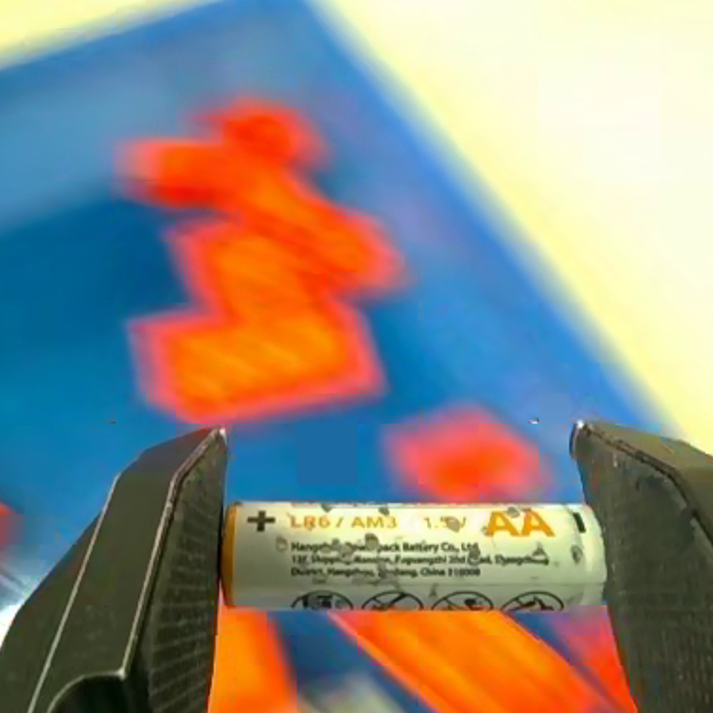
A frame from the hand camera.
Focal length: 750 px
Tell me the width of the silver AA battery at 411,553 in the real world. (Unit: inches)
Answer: roughly 0.5 inches
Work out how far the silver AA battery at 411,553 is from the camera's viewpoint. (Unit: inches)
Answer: 3.6 inches from the camera.
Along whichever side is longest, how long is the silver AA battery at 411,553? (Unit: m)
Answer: close to 0.046 metres
